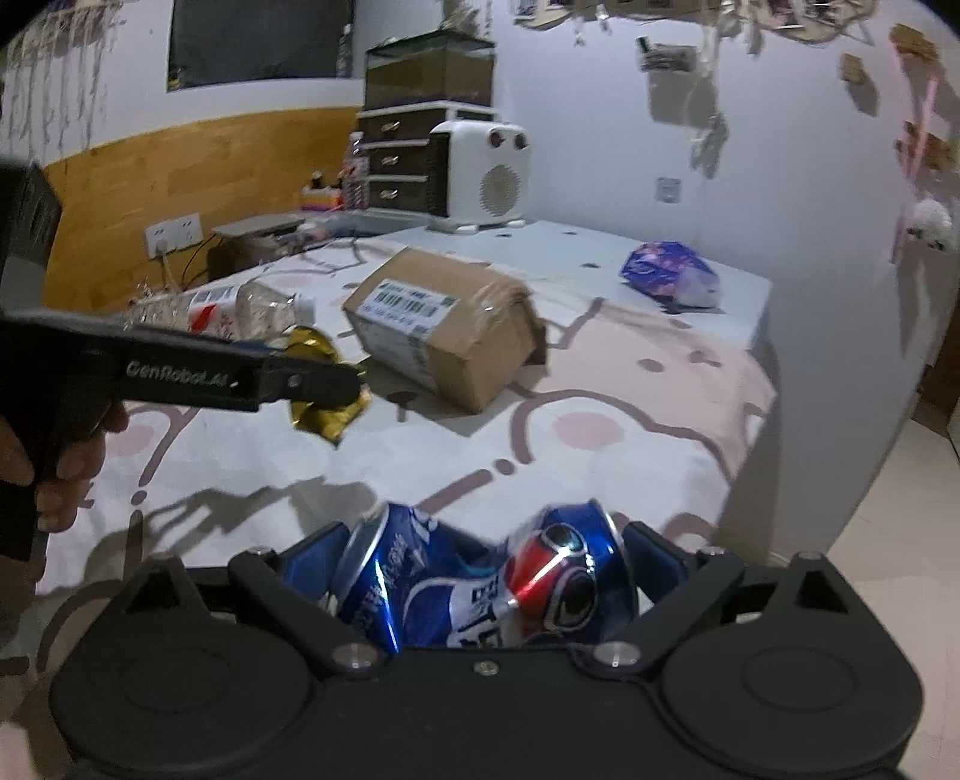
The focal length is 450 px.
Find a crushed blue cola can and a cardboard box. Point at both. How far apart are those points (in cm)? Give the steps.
Crushed blue cola can: at (545, 567), depth ≈ 10.7 cm
Cardboard box: at (458, 326), depth ≈ 29.0 cm
Difference in the image plane ≈ 10.3 cm
Depth difference = 29.0 − 10.7 = 18.3 cm
Distance = √(difference in the image plane² + depth difference²) = √(10.3² + 18.3²) = 21.0 cm
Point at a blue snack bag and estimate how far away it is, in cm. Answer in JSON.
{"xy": [668, 272], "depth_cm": 52.7}
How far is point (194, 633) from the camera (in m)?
0.053
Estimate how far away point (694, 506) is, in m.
0.242
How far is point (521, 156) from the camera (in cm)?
83.3
